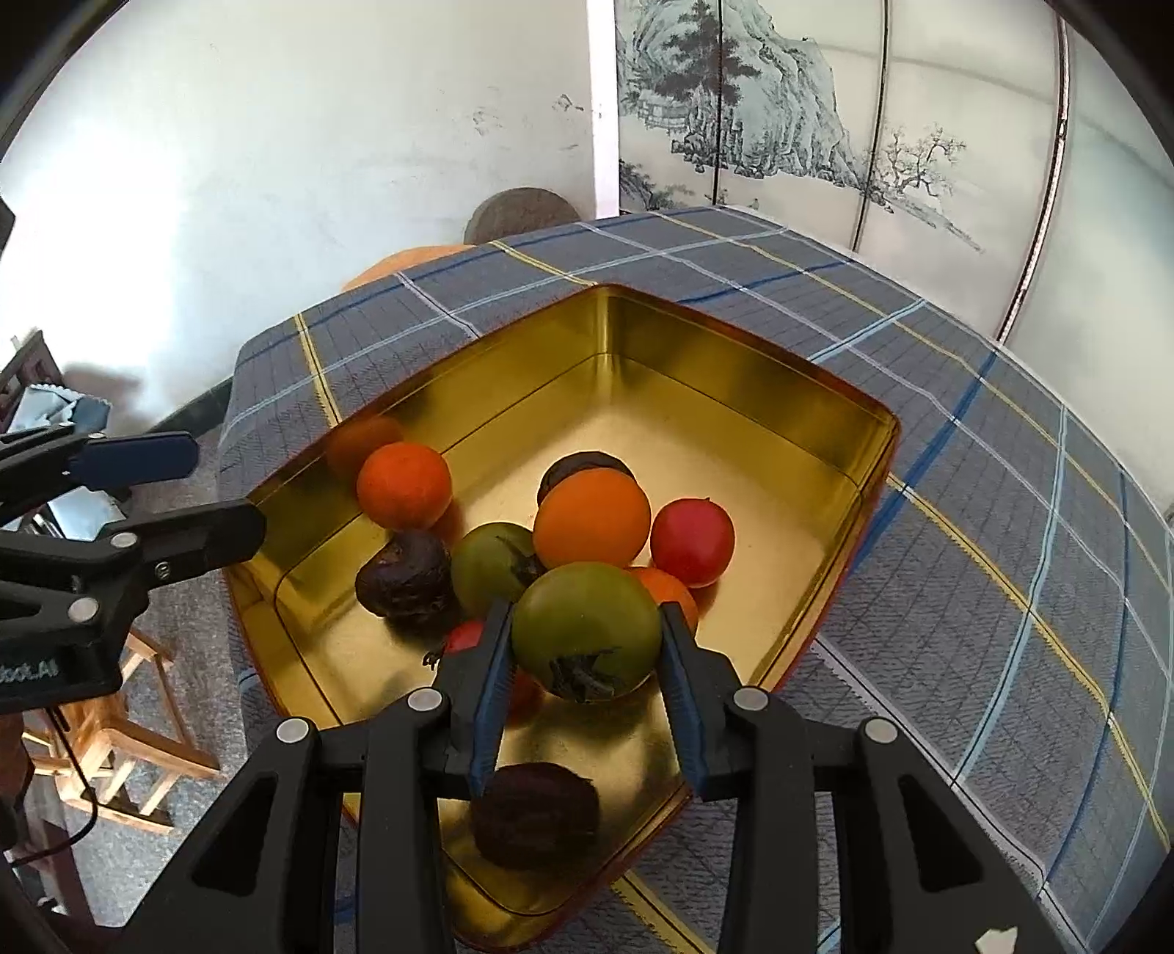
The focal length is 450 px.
> Would you need to add to the orange at pixel 405,481's x-coordinate to reach the centre's x?
yes
> Seen from the camera, does reaching the orange at pixel 405,481 from its right put the hand between the red tomato at pixel 690,531 and the orange at pixel 405,481?
yes
> To make 'the green fruit at pixel 588,621 is ___ the camera than the orange at pixel 405,481' true, which would you put in the blank, closer to or farther from?
closer to
> If the camera's far clipping plane were pulled steadily inward, which of the green fruit at pixel 588,621 or the orange at pixel 405,481 would get clipped first?
the orange
